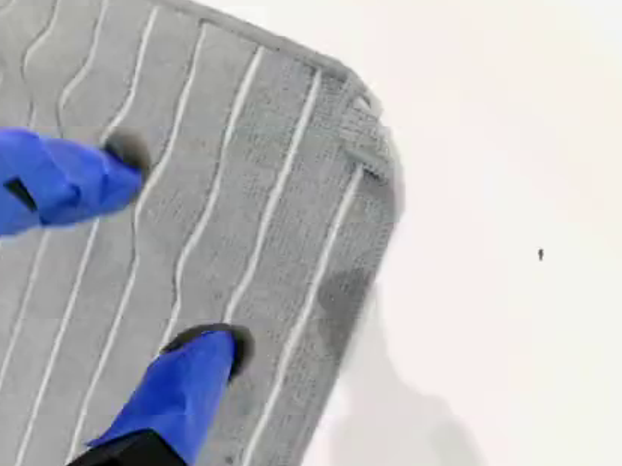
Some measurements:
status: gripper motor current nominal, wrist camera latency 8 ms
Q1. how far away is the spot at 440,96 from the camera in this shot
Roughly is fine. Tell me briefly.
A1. 20 cm, roughly.

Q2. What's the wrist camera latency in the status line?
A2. The wrist camera latency is 8 ms.

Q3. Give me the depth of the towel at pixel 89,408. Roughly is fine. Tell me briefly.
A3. It's 24 cm away.

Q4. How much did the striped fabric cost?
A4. Can't tell from a photo.

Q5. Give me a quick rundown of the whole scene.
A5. A grey cloth with wavy white stripes lies on a plain white surface, with a small loop or tab at one corner. Two blue gripper fingertips come in from the left and lower edge, over the cloth. There's a tiny dark mark on the bare surface to the right.

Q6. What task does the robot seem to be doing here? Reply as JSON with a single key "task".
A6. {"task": "handling a grey striped cloth on a white surface, possibly folding or spreading it"}

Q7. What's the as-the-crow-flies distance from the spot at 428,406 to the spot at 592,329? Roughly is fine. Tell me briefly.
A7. Looks like 5 cm.

